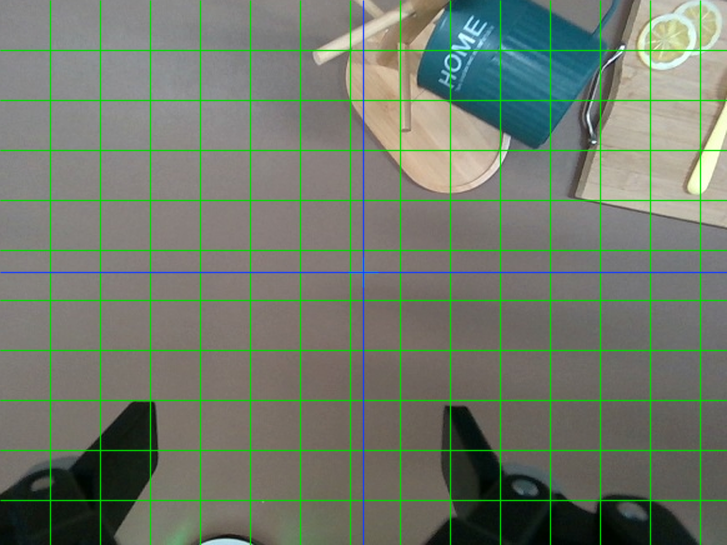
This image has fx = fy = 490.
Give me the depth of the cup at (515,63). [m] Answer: about 0.296 m
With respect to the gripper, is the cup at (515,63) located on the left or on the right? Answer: right
